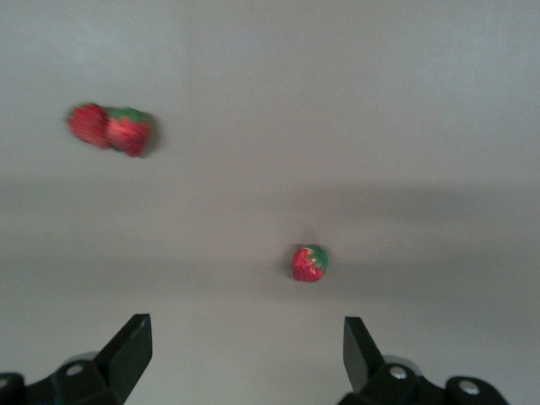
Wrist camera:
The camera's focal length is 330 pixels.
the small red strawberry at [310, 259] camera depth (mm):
286
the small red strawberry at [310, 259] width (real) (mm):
32
